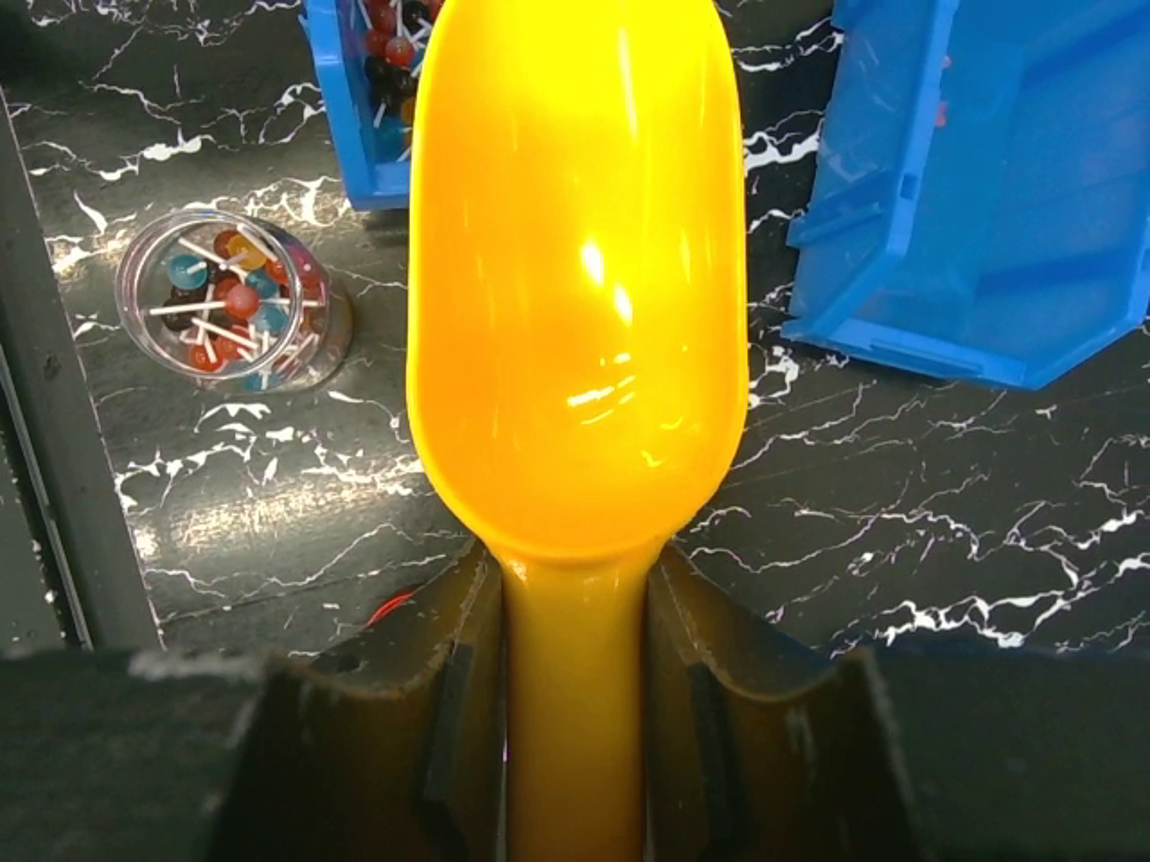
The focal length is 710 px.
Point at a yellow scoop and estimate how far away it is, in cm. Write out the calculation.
Location: (577, 342)
Opposite edges: (414, 431), (739, 431)
Apparent span = 739 - 414 = 325 px
True span ≈ 5.3 cm
Depth = focal length · true span / apparent span = 710 · 5.3 / 325 = 11.6 cm
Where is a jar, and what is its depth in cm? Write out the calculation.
Location: (225, 297)
Opposite edges: (217, 387), (251, 218)
Apparent span = √((251 - 217)² + (387 - 218)²) = 172 px
True span ≈ 6.7 cm
Depth = focal length · true span / apparent span = 710 · 6.7 / 172 = 27.7 cm
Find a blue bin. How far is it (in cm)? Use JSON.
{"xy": [973, 234], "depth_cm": 45.3}
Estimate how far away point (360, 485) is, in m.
0.393
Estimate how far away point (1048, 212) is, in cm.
41.1
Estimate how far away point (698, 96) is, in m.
0.121
